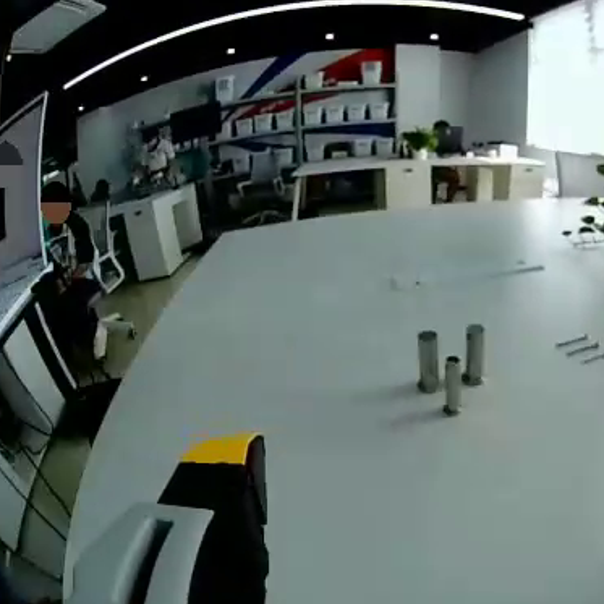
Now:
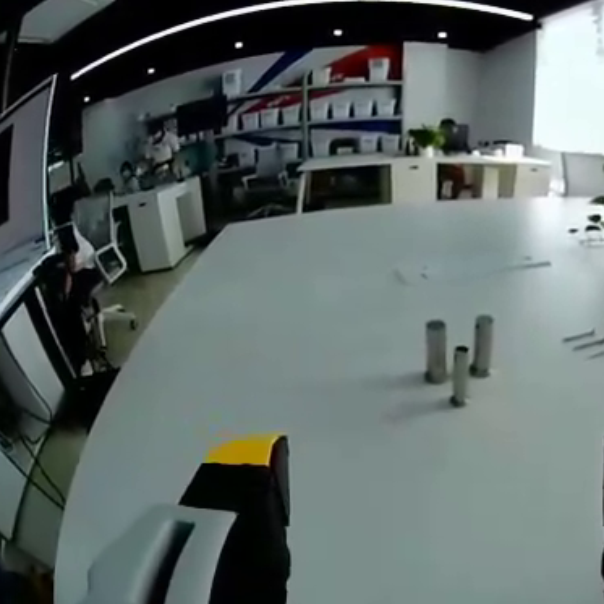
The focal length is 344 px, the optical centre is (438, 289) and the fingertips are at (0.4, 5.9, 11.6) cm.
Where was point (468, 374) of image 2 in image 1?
[460, 383]
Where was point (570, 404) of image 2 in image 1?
[564, 409]
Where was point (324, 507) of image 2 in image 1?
[317, 514]
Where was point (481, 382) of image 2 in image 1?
[474, 391]
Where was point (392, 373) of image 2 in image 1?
[386, 383]
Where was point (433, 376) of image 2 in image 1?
[426, 385]
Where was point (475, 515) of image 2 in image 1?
[469, 522]
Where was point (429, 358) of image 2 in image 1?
[422, 368]
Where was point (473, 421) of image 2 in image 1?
[468, 429]
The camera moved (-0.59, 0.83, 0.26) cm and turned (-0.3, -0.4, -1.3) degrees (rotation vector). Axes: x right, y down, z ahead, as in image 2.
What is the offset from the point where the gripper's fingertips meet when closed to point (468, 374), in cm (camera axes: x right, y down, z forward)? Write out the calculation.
In image 1: (460, 383)
Lens distortion: small
Without the rotation = (460, 383) rotated by (0.3, 0.4, 1.3) degrees = (460, 382)
Shift in x = 460 - 468 = -8 px, too small to triangulate
Estimated depth ≈ 30.0 cm
Right of the camera ≈ 2.7 cm
Down from the camera ≈ 7.6 cm
From the fingertips = (right, down, depth) - fingertips = (2.7, 7.6, 30.0) - (0.4, 5.9, 11.6) = (2.3, 1.7, 18.4) cm
Would closing now pinch that exact spot? no
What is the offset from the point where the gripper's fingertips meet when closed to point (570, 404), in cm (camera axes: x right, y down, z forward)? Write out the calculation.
In image 1: (564, 409)
Lens distortion: too large to triangulate
Estimated depth ≈ 30.9 cm
Right of the camera ≈ 13.1 cm
Down from the camera ≈ 11.4 cm
From the fingertips = (right, down, depth) - fingertips = (13.1, 11.4, 30.9) - (0.4, 5.9, 11.6) = (12.7, 5.5, 19.3) cm
Would closing now pinch that exact spot? no
